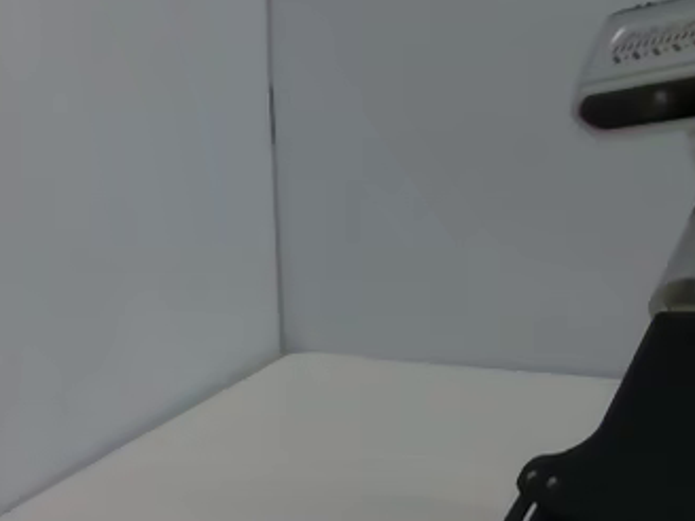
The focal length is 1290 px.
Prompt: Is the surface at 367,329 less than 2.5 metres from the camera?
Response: Yep.

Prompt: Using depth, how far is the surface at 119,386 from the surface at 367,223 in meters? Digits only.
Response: 0.263

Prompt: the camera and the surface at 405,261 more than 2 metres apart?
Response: Nope.

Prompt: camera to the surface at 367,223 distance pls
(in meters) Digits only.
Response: 1.020

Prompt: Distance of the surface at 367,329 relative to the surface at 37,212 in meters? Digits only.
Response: 0.358

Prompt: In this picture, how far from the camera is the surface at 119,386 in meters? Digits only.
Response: 0.852

